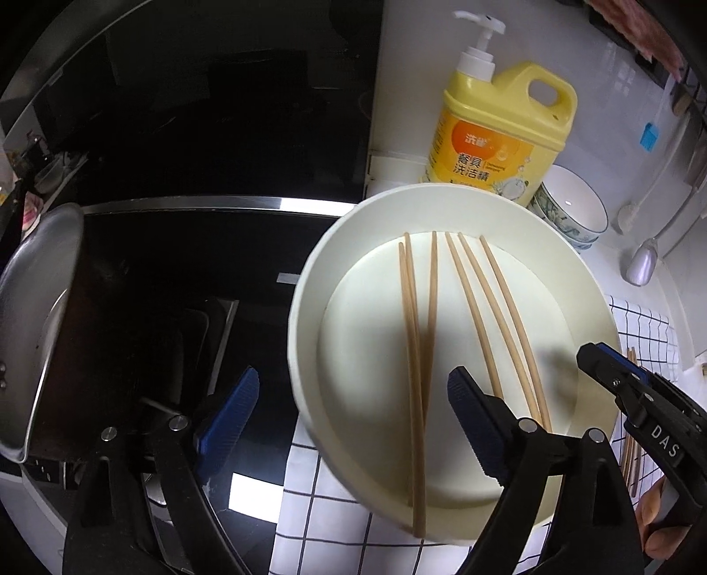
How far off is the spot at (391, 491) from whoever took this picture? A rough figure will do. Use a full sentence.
Measured from the camera, the spot at (391, 491) is 15 centimetres away.

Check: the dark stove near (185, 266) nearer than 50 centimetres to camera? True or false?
true

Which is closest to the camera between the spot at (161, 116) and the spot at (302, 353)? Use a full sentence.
Of the spot at (161, 116) and the spot at (302, 353), the lower depth value goes to the spot at (302, 353).

